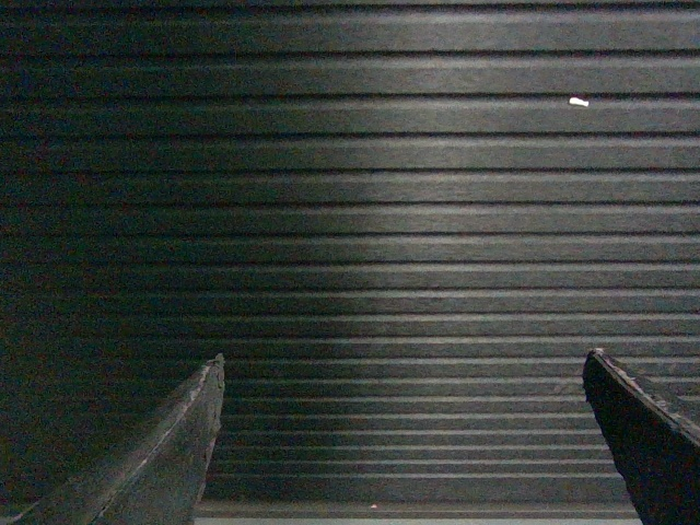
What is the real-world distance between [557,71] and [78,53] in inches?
10.86

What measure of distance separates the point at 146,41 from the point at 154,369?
245mm

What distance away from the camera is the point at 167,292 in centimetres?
32.8

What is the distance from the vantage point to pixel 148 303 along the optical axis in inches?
13.09

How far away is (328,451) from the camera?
415 millimetres

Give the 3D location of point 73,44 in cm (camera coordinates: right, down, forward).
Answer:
(-16.2, -12.9, 24.8)

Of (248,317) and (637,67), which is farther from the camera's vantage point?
(248,317)

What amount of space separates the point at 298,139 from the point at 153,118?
8.8cm

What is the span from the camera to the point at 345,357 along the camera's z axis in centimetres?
36.6

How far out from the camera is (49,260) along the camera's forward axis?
0.31 metres

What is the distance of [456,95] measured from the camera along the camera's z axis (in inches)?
10.34

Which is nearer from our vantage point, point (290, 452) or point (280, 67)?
point (280, 67)

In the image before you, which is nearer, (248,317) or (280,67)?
(280,67)

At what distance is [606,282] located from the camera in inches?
12.94

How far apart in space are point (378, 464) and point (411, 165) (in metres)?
0.29

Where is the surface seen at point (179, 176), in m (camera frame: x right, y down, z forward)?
(-0.116, -0.061, 0.284)

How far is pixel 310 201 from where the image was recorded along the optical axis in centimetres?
29.5

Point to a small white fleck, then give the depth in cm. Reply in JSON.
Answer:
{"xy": [579, 101], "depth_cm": 26.3}
